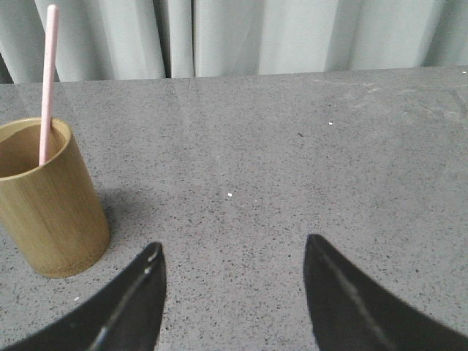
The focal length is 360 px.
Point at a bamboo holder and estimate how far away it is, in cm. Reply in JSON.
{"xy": [53, 216], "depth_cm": 28.9}
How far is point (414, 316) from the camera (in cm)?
6.9
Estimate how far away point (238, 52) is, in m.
0.647
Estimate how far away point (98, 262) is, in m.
0.354
